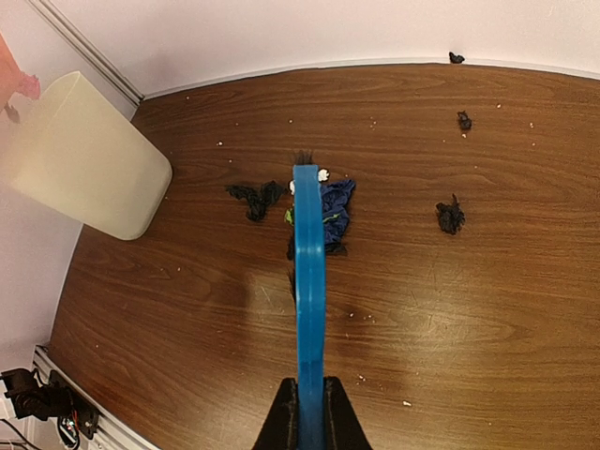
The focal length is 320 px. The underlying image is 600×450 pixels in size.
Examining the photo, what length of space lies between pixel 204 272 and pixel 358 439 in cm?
43.0

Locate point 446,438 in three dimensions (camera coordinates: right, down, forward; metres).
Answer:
(0.156, 0.236, 0.270)

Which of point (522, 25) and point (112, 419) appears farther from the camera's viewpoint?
point (112, 419)

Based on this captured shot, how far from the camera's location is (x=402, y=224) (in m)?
0.387

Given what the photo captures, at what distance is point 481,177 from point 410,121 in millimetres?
138

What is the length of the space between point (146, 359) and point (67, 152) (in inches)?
13.22

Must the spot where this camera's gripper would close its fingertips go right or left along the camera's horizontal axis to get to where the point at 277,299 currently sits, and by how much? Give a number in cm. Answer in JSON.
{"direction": "left", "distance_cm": 3.7}

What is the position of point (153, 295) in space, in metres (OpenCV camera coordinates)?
(-0.250, 0.120, 0.476)

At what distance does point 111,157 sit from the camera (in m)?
0.424

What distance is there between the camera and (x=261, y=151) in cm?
51.5

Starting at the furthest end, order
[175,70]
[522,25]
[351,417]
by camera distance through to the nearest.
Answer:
[175,70] > [522,25] > [351,417]

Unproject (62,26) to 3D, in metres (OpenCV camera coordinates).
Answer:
(-0.595, -0.482, 0.516)

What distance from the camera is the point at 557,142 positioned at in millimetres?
348

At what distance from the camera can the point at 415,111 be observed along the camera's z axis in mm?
447

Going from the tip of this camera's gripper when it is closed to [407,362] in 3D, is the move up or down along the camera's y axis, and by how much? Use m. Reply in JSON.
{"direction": "down", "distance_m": 0.101}

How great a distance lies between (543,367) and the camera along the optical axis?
0.260 m

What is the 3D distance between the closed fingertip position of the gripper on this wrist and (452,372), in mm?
285

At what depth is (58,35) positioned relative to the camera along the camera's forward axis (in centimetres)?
52.6

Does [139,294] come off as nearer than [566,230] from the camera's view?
No

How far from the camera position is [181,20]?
1.723 ft

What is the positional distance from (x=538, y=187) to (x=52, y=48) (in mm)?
1012

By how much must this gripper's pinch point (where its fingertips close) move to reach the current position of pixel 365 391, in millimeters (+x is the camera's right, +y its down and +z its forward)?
(67, 136, 230)

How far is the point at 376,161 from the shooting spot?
0.435m

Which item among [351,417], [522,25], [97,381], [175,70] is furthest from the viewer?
[175,70]

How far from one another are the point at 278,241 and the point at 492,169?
310 millimetres

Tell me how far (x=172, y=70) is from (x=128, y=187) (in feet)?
1.230

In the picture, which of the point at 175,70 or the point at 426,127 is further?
the point at 175,70
